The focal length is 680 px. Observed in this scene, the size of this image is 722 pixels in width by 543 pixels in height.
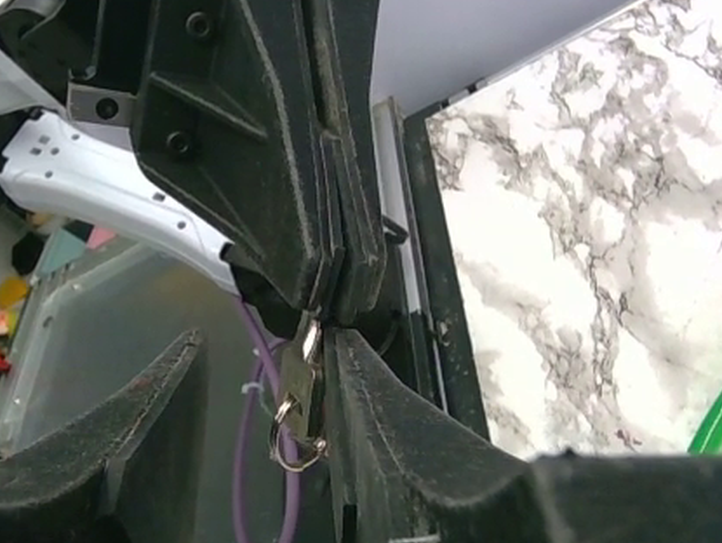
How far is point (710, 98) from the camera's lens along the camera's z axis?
1.614ft

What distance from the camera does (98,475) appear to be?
72 mm

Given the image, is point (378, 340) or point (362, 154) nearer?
point (362, 154)

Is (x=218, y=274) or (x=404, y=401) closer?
(x=404, y=401)

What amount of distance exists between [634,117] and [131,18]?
0.440 m

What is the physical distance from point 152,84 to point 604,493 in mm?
152

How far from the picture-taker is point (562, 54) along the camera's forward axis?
60.8 centimetres

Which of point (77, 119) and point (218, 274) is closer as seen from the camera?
point (77, 119)

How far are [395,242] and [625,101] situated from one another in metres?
0.204

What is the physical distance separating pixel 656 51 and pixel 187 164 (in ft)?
1.608

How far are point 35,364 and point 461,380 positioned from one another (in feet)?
1.909

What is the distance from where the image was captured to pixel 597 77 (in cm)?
56.6

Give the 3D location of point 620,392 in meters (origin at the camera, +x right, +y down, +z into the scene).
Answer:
(0.148, 0.069, 0.407)

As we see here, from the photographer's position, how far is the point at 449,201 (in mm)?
579

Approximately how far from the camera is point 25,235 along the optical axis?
2.830m

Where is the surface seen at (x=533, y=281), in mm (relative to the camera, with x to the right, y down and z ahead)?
(118, 6, 486)

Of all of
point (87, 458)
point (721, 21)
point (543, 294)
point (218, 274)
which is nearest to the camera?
point (87, 458)

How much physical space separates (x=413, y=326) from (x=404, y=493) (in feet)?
1.498

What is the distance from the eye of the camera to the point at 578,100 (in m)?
0.564

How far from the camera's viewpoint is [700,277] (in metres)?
0.420

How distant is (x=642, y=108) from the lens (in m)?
0.522

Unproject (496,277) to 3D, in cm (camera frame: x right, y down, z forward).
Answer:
(9.7, 0.4, 50.4)

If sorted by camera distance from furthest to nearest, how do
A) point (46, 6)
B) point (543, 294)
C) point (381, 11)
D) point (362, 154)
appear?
point (381, 11) → point (543, 294) → point (46, 6) → point (362, 154)
